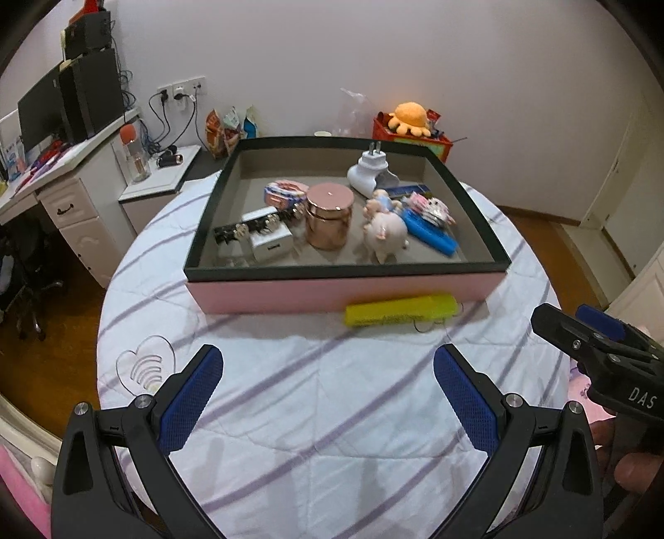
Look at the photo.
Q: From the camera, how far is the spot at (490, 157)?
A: Around 1228 millimeters.
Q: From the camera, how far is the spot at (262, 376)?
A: Around 179 millimeters.
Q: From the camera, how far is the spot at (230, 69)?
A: Around 775 millimeters.
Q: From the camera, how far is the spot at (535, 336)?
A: Around 206 millimeters.
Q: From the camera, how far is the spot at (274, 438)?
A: Around 150 millimeters.
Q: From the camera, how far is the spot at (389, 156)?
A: Around 344 millimeters.
